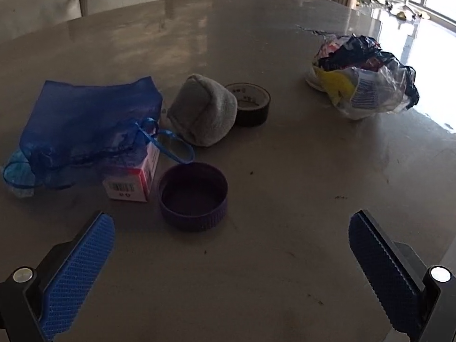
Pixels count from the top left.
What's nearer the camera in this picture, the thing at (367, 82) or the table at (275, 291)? the table
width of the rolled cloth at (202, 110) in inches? 2.0 inches
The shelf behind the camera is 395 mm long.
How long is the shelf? 395 mm
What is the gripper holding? nothing
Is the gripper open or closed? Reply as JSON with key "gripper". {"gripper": "open"}
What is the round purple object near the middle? a purple lid or cap
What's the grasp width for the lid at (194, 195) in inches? 1.8 inches
